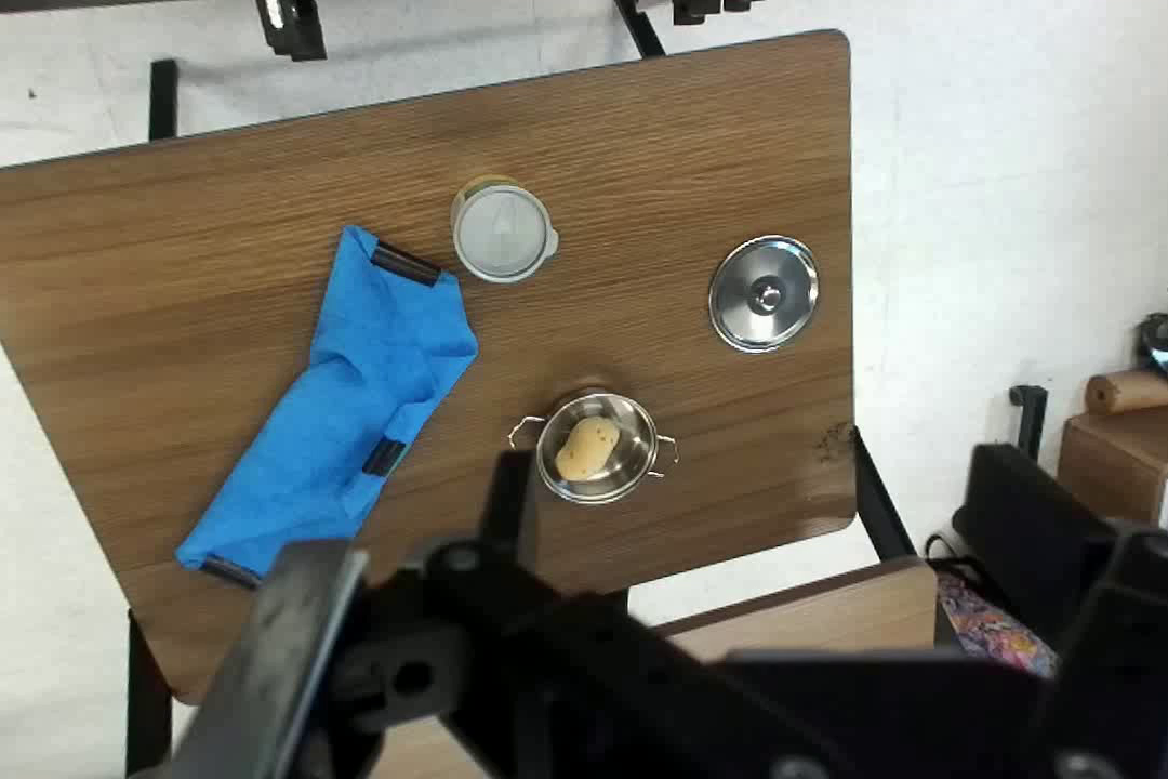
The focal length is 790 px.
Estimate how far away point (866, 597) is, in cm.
63.3
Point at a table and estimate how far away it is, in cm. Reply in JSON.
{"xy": [642, 140], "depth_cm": 58.7}
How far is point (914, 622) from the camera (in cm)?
66.6
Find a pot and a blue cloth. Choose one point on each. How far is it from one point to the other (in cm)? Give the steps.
Pot: at (639, 444), depth ≈ 67.5 cm
Blue cloth: at (345, 401), depth ≈ 57.5 cm
Gap across the image ≈ 21.8 cm
Depth gap = 67.5 − 57.5 = 10.0 cm
Distance = √(gap across the image² + depth gap²) = √(21.8² + 10.0²) = 24.0 cm
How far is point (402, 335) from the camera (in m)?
0.586
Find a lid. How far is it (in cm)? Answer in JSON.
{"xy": [765, 293], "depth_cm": 65.4}
